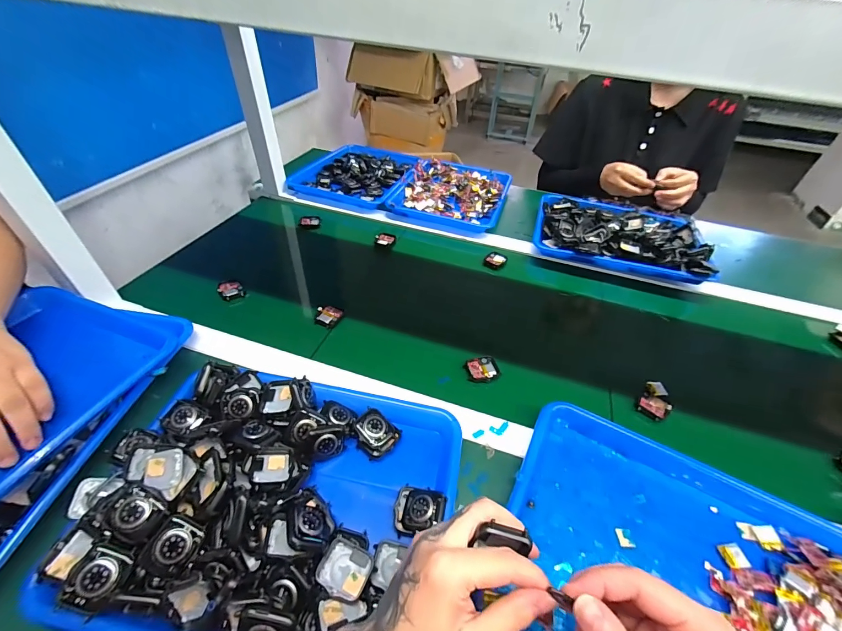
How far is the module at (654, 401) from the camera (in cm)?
48.5
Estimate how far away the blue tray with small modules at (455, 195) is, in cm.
89.4
